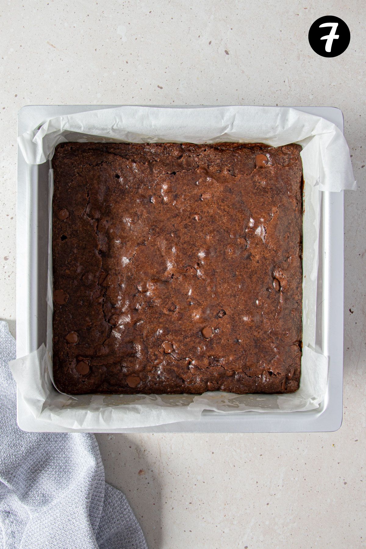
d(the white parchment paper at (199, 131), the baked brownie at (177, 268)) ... 10.6 centimetres.
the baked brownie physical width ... 21.7 centimetres.
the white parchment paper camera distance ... 38.6 centimetres.
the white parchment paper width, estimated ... 24.8 centimetres.
